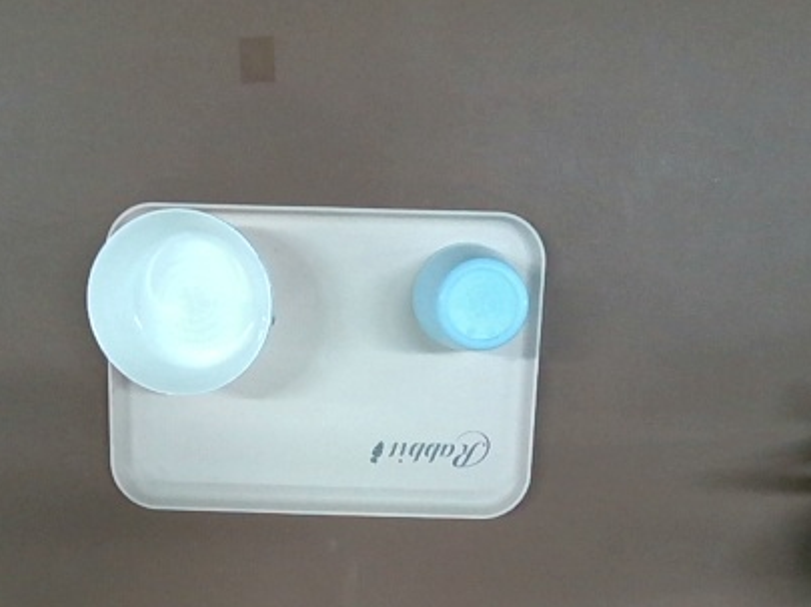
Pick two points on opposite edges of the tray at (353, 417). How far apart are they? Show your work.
Physical size ≈ 22.0 cm
Opposite edges: (320, 514), (329, 209)
Apparent size = √((329 − 320)² + (514 − 209)²) = 305 px
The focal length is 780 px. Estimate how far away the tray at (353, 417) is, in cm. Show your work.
Distance = focal length × physical size / apparent size = 780 × 22.0 / 305 = 56.3 cm
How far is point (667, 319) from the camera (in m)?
0.551
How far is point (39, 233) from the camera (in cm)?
54.5
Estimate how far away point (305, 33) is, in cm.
52.0
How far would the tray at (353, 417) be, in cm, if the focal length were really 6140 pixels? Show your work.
Distance = focal length × physical size / apparent size = 6140 × 22.0 / 305 = 442.9 cm
